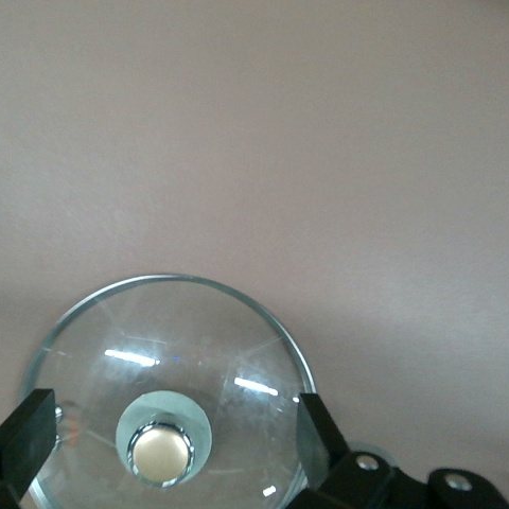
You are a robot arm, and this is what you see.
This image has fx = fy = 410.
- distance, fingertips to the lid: 17.1cm
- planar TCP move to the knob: 1.8cm to the left, then 7.6cm down
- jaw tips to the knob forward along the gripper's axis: 10.4cm
